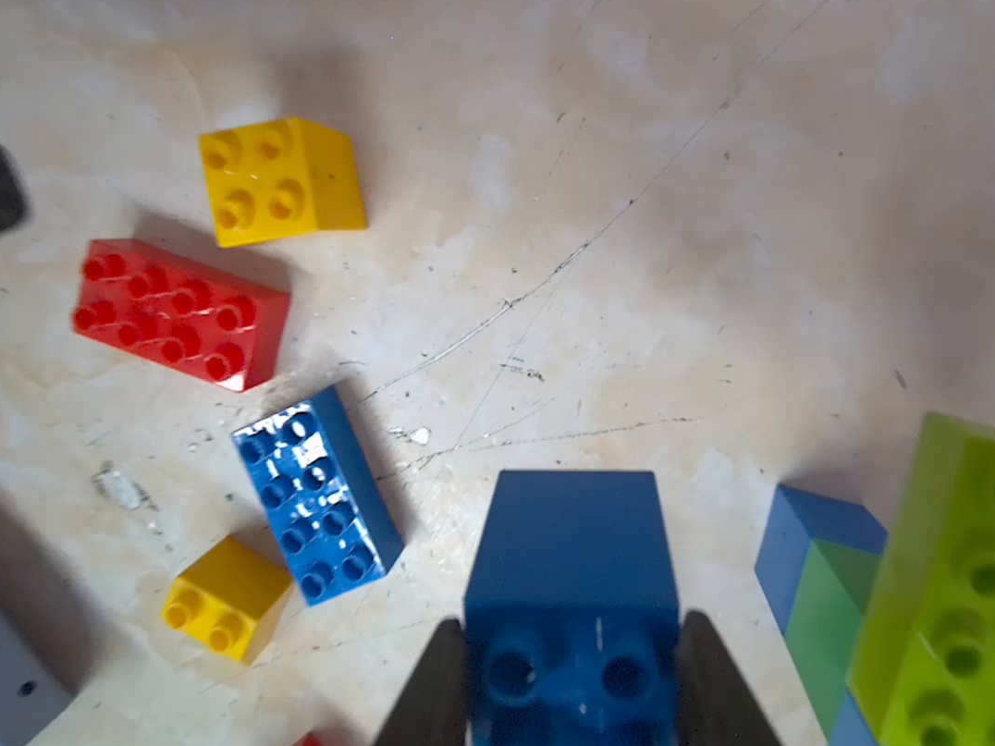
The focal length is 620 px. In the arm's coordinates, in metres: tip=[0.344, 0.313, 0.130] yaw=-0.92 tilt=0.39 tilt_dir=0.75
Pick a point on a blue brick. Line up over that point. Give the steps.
Blue brick: pixel (573, 629)
Spot straight below the gripper: (559, 664)
Error right in the image: about 0.002 m
Error up in the image: about 0.008 m
Image right, in the arm's axes = (cos(yaw), sin(yaw)) = (cos(-0.92), sin(-0.92)) = (0.606, -0.796)
Image up, in the arm's axes = (-sin(yaw), cos(yaw)) = (0.796, 0.606)
Move = error right * image right + error up * image up = 0.002 * (0.606, -0.796) + 0.008 * (0.796, 0.606) = (0.008, 0.003) m
Goal = tip + move = (0.344, 0.313) + (0.008, 0.003) = (0.352, 0.316) m
Distance to move = sqrt(0.008^2 + 0.003^2) = 0.009 m
Lined up to begin with (within 0.02 m)? 0.009 < 0.02, so yes
